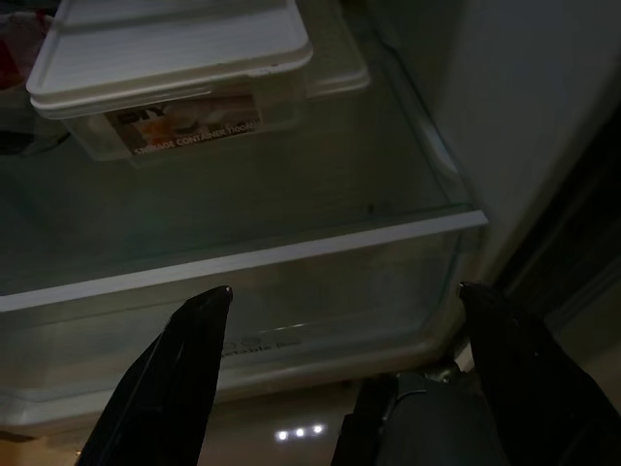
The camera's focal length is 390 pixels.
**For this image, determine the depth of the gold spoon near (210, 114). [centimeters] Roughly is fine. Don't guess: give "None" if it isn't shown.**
None

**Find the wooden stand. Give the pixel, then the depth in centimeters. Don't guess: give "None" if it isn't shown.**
None

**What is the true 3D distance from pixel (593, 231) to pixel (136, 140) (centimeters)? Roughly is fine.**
~25 centimetres

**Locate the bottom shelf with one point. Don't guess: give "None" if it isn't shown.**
(292, 255)

